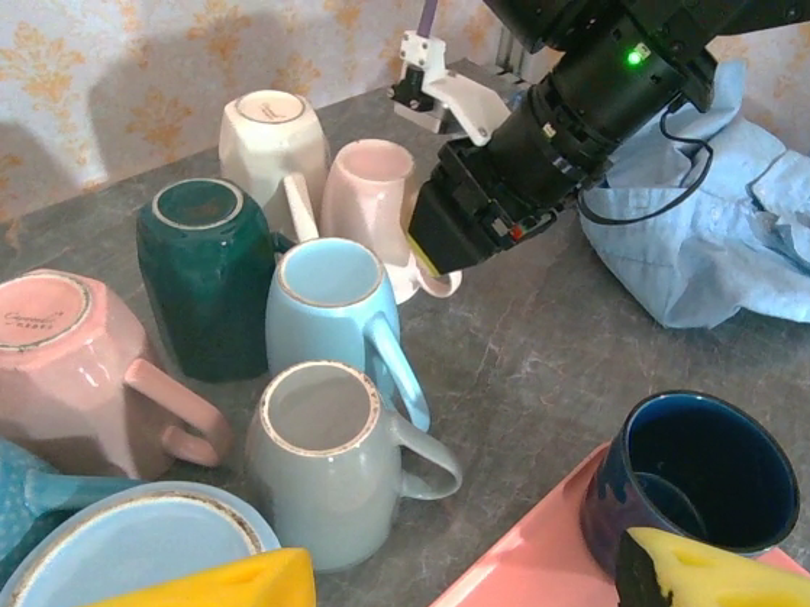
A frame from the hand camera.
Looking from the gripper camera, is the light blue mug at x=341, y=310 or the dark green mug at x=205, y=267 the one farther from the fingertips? dark green mug
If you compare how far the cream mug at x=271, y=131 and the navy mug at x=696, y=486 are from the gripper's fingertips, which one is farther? cream mug
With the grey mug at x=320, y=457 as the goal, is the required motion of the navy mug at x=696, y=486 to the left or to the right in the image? left
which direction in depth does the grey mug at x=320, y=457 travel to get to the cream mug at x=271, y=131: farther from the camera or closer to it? farther
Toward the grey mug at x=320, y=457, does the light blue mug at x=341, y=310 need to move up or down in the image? down
